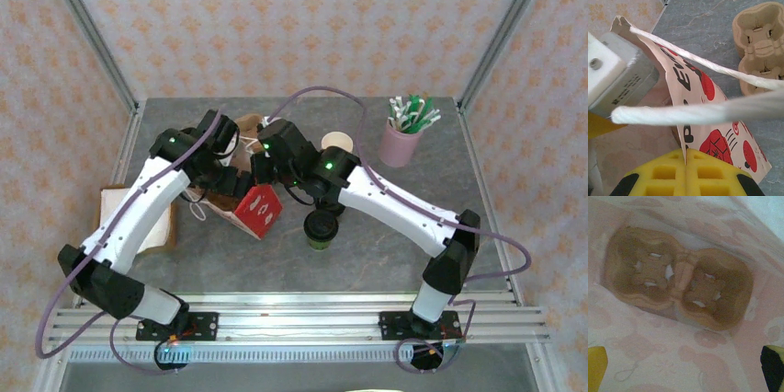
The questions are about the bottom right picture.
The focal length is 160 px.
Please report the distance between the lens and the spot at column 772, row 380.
8.4 cm
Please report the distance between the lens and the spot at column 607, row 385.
13.0 cm
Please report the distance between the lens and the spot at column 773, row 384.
8.3 cm
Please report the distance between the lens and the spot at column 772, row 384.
8.4 cm
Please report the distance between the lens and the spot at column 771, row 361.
8.4 cm
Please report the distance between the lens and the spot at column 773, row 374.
8.3 cm
